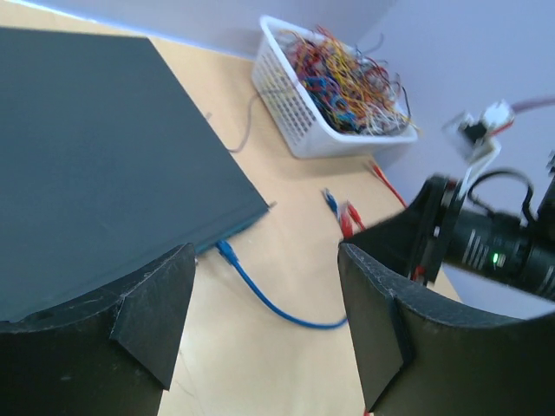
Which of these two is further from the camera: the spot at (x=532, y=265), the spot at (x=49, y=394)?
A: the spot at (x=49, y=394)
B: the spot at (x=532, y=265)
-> B
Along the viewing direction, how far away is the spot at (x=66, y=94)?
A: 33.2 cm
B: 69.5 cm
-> A
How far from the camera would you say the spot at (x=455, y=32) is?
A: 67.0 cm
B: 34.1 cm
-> A
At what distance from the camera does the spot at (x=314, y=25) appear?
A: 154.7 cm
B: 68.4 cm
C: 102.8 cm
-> B
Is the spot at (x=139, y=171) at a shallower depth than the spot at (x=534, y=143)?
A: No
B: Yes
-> B
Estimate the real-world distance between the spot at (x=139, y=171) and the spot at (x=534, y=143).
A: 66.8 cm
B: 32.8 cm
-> A
